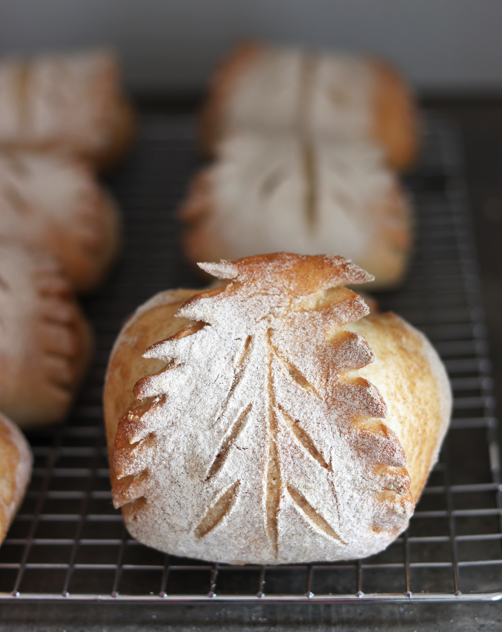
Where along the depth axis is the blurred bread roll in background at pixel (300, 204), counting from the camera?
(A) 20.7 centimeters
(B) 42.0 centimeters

B

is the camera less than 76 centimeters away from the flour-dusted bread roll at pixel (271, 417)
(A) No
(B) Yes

B

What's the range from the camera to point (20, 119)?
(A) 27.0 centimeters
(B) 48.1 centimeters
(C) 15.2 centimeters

B

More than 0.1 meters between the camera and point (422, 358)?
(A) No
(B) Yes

B

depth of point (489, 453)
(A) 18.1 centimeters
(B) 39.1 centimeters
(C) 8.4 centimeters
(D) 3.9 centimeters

B

